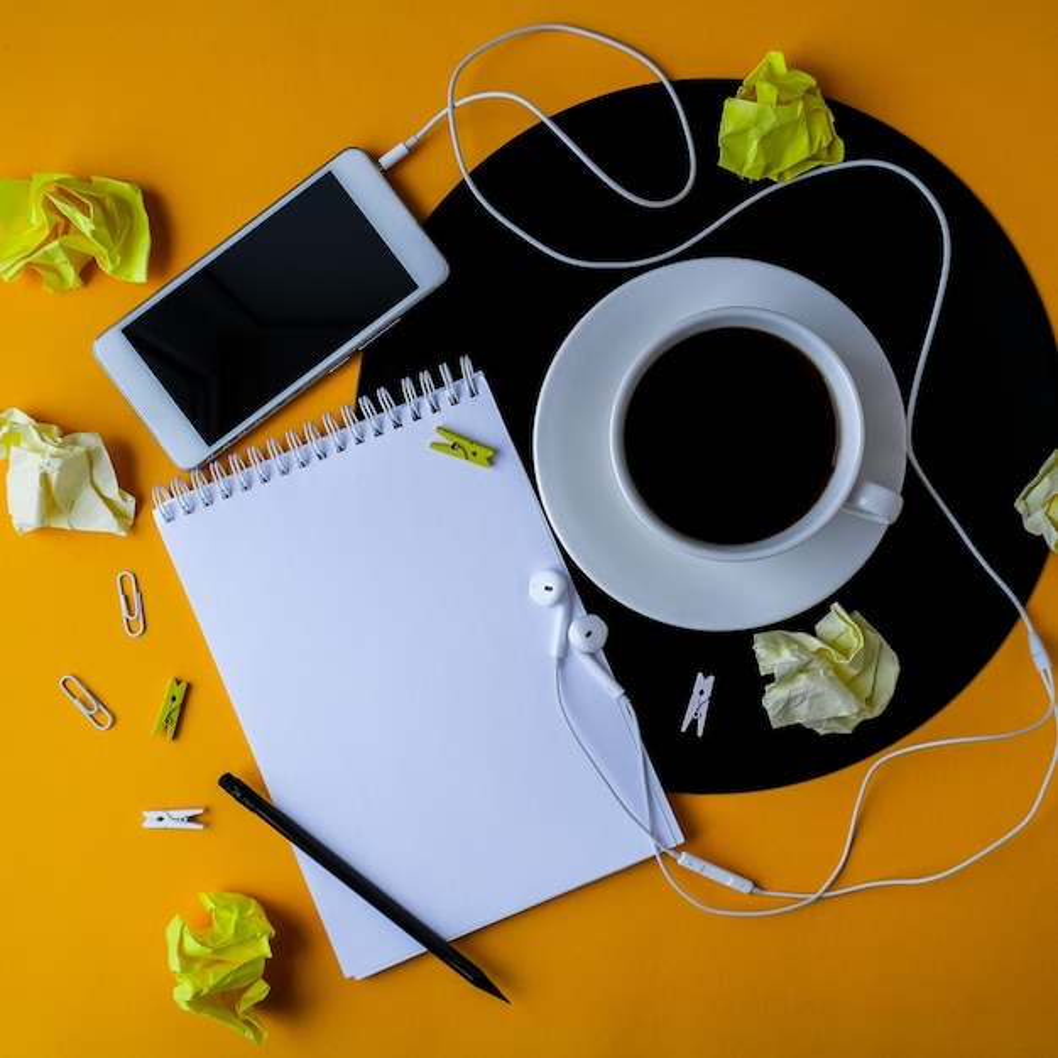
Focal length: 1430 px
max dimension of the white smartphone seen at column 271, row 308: 0.14 metres
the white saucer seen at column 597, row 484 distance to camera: 0.54 metres
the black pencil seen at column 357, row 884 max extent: 0.15 metres
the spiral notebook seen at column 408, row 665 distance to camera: 0.59 metres
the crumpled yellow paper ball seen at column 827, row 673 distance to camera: 0.56 metres
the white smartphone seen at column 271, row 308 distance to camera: 0.58 metres
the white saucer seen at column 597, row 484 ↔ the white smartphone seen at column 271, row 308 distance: 0.16 metres
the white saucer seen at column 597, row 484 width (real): 0.14 metres
